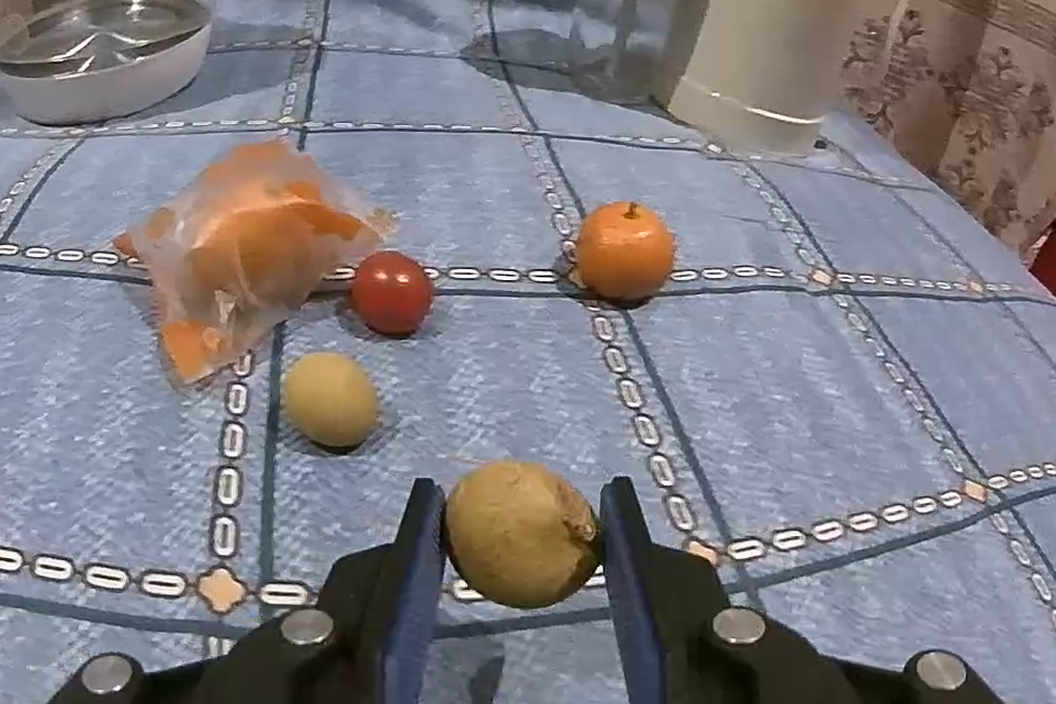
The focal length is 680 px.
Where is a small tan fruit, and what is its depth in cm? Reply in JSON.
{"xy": [329, 400], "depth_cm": 18.0}
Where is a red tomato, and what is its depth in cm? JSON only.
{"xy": [393, 293], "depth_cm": 22.3}
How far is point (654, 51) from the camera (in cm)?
44.7
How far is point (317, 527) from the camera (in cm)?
16.8
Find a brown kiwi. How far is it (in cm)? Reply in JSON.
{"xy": [521, 535], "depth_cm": 11.0}
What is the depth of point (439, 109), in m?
0.376
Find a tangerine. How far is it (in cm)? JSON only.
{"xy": [626, 252], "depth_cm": 25.2}
